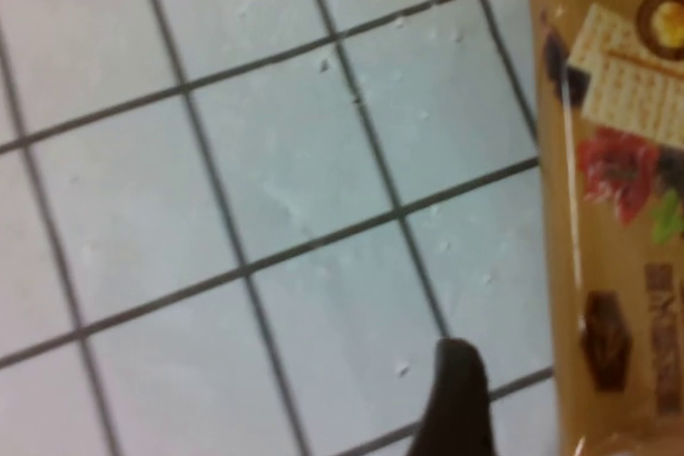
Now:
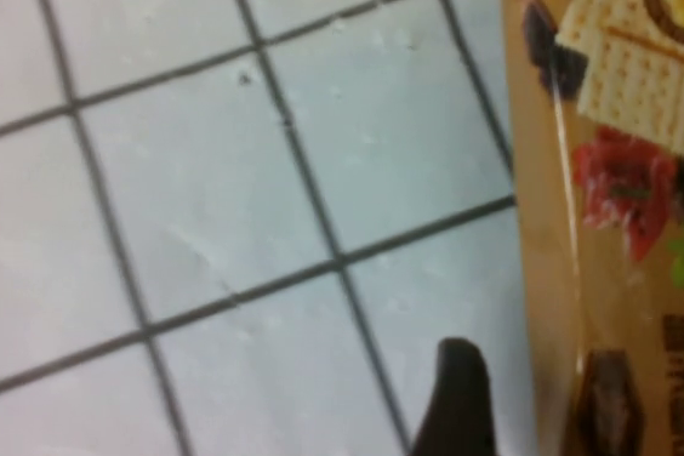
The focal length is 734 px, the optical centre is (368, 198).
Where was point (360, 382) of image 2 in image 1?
[417, 308]
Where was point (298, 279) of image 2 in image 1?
[367, 226]
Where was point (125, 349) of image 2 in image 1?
[227, 284]
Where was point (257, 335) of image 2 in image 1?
[335, 270]
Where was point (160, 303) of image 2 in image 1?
[256, 247]
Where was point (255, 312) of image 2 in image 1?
[333, 252]
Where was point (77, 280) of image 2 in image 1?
[189, 225]
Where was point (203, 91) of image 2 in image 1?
[288, 74]
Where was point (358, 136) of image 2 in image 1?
[414, 112]
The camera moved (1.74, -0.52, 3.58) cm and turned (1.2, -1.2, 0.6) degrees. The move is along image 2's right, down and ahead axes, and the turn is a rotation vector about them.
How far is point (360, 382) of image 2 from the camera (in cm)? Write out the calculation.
Same point in image 1: (417, 308)
Lens distortion: small
Corrected for the turn = (417, 308) rotated by (-1.2, 1.2, -0.6) degrees = (434, 323)
Shift in x = 434 - 360 = 74 px
Pixels from centre = 434 - 368 = 66 px
Depth = (focal length · move right - pixels from centre · move ahead) / shift = (734 · 1.74 - 66 · 3.58) / 74 = (1277.16 - 236.28) / 74 = 1040.88 / 74 = 14.1 cm
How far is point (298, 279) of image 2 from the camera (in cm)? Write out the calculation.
Same point in image 1: (367, 226)
Lens distortion: small
Corrected for the turn = (367, 226) rotated by (-1.2, 1.2, -0.6) degrees = (383, 241)
Shift in x = 383 - 298 = 85 px
Pixels from centre = 383 - 368 = 15 px
Depth = (focal length · move right - pixels from centre · move ahead) / shift = (734 · 1.74 - 15 · 3.58) / 85 = (1277.16 - 53.7) / 85 = 1223.46 / 85 = 14.4 cm
